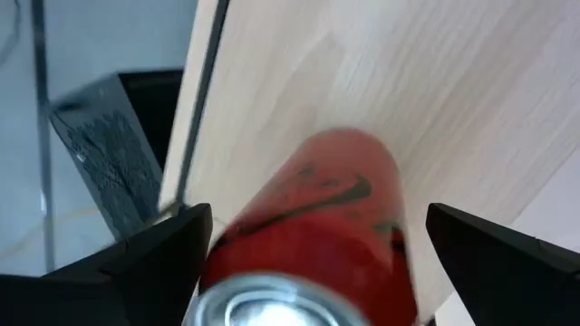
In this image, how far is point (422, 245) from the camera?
0.599ft

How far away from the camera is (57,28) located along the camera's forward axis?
1174 mm

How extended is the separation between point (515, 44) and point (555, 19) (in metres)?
0.016

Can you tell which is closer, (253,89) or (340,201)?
(340,201)

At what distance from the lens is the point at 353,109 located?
0.544 ft

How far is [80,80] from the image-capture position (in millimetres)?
1248

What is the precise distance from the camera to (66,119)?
0.612m

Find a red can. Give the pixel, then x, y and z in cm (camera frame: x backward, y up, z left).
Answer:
[308,230], at (-7.8, -1.7, -0.4)

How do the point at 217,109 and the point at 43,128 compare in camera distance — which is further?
the point at 43,128

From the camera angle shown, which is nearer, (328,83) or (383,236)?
(383,236)

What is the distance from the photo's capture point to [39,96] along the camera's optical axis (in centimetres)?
135.0

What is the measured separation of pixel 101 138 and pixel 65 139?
0.099 m

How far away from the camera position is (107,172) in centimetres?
63.4

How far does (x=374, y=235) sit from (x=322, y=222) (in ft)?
0.054

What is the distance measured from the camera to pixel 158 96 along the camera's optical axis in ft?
2.028

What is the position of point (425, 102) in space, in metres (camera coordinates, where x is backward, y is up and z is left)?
(-0.154, 0.033, -0.070)

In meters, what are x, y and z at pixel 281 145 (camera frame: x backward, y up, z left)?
(-0.186, 0.013, 0.007)

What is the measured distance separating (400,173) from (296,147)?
63 mm
